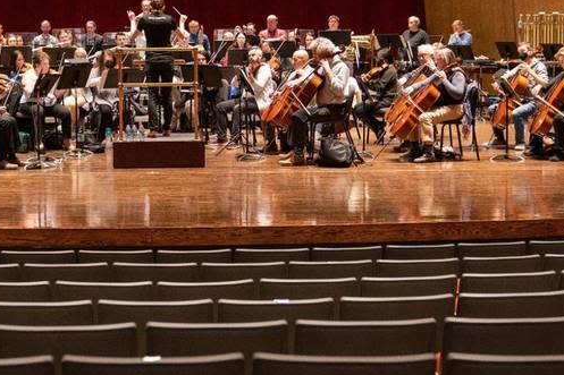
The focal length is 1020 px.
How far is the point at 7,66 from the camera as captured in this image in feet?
36.0

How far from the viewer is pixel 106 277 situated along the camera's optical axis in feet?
15.4

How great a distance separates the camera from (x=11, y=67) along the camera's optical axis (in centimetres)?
1101

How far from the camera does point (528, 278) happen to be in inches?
178

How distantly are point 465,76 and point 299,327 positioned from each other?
7.55 m

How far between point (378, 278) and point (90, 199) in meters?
3.14

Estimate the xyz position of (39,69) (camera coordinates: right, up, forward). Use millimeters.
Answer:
(-2319, 1125, 9532)

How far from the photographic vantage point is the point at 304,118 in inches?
369

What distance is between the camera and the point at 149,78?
34.1 ft

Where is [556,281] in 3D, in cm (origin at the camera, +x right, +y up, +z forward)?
(116, -40, 457)

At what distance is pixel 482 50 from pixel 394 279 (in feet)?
41.1

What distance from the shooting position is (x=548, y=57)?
12090 mm

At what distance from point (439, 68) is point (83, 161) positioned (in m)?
3.50

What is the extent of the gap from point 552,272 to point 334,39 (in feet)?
26.7

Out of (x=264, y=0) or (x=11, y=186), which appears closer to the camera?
(x=11, y=186)

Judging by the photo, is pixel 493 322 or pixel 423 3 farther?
pixel 423 3

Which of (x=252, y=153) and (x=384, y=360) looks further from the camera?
(x=252, y=153)

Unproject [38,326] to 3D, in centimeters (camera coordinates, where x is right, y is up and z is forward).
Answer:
(-81, -46, 335)

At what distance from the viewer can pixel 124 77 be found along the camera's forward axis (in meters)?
11.1

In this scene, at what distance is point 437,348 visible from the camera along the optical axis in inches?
146

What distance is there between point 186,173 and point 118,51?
1.61 metres

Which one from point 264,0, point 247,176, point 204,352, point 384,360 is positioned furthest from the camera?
point 264,0

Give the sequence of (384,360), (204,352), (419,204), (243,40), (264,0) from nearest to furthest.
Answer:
(384,360)
(204,352)
(419,204)
(243,40)
(264,0)
